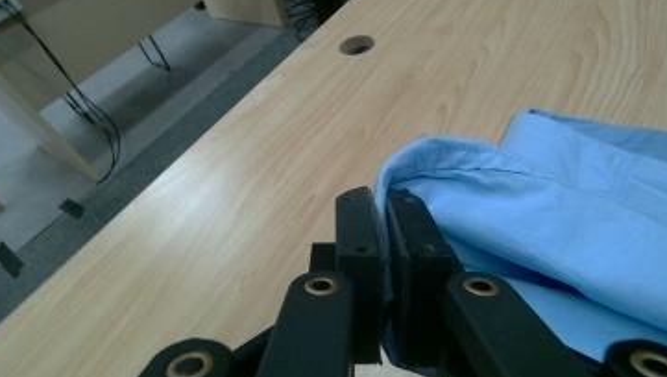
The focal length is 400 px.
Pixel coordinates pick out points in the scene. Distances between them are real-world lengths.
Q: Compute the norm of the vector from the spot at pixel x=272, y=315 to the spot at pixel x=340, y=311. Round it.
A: 27cm
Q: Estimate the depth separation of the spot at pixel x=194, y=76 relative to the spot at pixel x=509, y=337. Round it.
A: 196cm
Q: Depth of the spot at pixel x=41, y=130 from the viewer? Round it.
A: 147cm
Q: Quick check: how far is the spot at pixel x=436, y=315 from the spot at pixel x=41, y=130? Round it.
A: 178cm
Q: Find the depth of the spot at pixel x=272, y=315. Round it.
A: 32cm
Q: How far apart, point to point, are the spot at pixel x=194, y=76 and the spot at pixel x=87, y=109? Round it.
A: 58cm
